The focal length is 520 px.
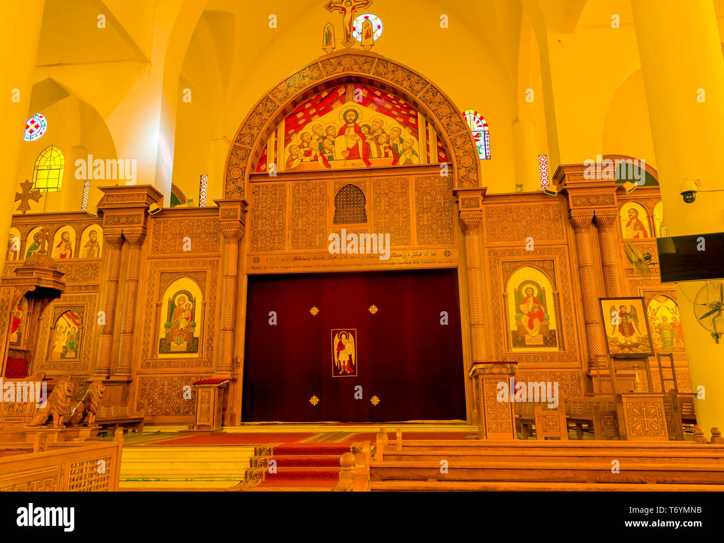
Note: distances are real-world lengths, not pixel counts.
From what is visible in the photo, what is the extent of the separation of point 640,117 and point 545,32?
20.5ft

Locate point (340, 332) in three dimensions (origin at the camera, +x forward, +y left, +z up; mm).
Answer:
(10552, 444, -1222)

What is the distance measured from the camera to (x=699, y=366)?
6633 millimetres

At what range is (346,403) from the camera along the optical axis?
10209mm

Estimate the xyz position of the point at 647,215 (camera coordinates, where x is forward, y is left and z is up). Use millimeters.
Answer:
(10125, -5511, 1078)

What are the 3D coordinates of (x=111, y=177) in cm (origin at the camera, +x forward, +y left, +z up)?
(1119, 537, 201)

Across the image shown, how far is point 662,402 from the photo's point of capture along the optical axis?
5960 millimetres

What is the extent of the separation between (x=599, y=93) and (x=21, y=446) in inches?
440

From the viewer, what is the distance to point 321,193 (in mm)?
10847

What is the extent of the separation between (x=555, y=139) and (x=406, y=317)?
15.3ft

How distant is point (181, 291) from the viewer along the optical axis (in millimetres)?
10480

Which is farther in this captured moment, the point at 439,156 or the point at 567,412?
the point at 439,156

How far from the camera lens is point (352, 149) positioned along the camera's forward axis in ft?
36.8

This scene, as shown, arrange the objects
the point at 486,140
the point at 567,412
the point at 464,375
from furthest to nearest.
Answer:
1. the point at 486,140
2. the point at 464,375
3. the point at 567,412

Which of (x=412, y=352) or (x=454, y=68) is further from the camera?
(x=454, y=68)

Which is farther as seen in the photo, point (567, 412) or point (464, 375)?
point (464, 375)

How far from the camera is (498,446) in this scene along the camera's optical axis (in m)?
3.85

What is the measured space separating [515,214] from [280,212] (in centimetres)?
474

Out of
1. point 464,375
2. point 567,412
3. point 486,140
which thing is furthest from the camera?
point 486,140

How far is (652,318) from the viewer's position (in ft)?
31.8

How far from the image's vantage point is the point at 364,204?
424 inches

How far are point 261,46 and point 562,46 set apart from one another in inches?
361

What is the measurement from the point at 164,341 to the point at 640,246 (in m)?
9.31
